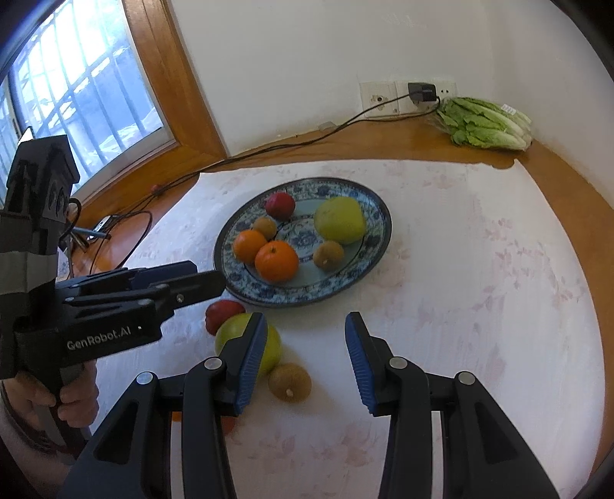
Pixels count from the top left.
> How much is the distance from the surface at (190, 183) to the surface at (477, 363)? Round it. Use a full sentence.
Measured in 3D, the distance from the surface at (190, 183) to the surface at (477, 363) is 56 cm.
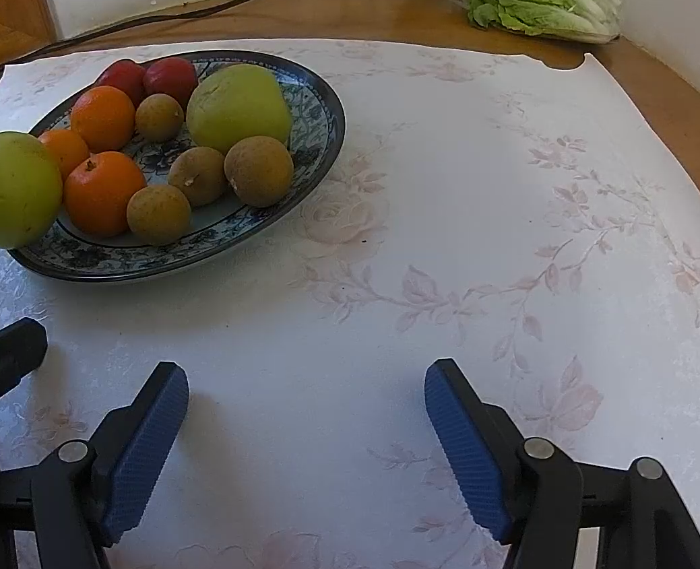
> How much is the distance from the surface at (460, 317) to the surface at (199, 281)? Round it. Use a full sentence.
Measured in 3D, the distance from the surface at (460, 317) to the surface at (199, 281) is 10 cm.
